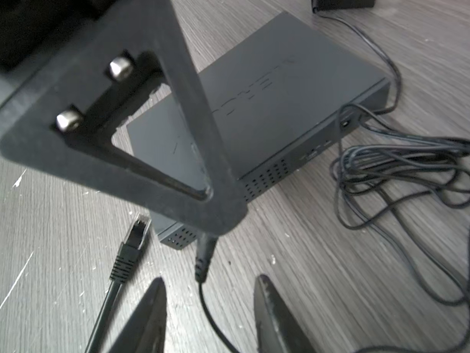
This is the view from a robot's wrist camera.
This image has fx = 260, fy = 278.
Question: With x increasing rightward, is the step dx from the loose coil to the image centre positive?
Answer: no

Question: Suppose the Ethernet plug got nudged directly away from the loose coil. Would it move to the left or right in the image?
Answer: left

